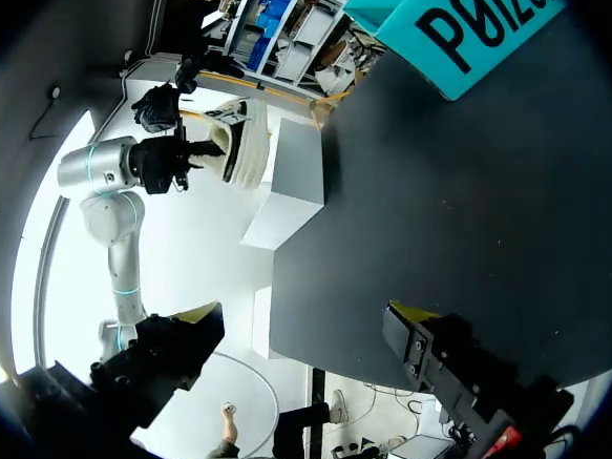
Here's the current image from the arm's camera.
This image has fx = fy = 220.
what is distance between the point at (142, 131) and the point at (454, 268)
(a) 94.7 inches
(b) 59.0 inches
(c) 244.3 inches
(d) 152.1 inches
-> (a) 94.7 inches
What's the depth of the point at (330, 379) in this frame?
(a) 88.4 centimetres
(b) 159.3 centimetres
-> (b) 159.3 centimetres
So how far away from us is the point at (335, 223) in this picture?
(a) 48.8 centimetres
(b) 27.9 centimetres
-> (a) 48.8 centimetres
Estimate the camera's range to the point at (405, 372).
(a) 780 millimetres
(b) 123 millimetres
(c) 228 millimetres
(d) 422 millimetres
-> (c) 228 millimetres
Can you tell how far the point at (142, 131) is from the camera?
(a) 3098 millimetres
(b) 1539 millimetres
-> (b) 1539 millimetres
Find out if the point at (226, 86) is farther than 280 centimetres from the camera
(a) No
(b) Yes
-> (a) No
